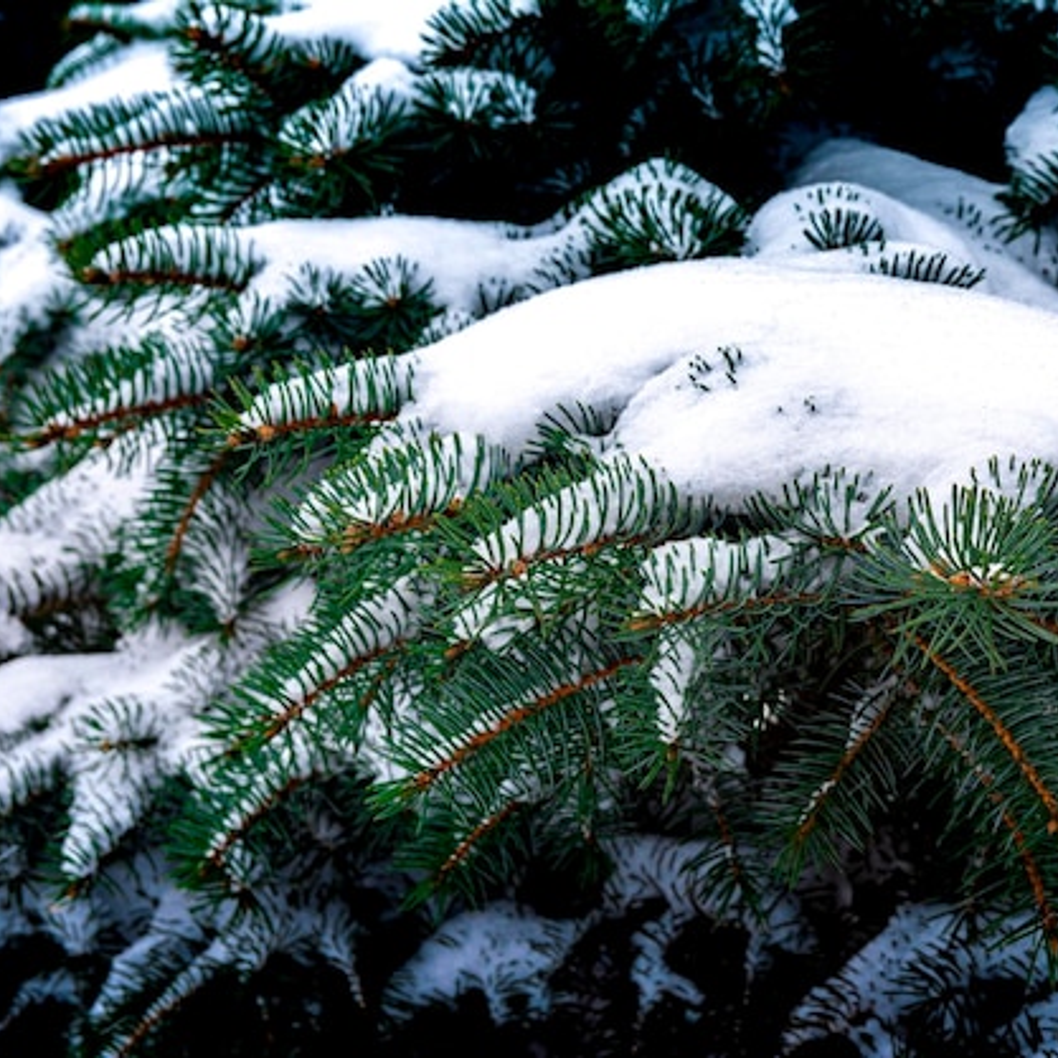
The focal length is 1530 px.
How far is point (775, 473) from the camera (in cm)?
64.7
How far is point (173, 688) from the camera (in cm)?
89.7
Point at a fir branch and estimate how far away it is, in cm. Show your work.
Position in the image: (516, 719)
Edge pixels: (409, 782), (633, 655)
Apparent span = sqrt((633 - 409)^2 + (782 - 655)^2) = 257 px
Real span ≈ 10.8 cm
Distance = focal length * real span / apparent span = 1530 * 10.8 / 257 = 64.3 cm
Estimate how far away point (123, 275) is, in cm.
83.0
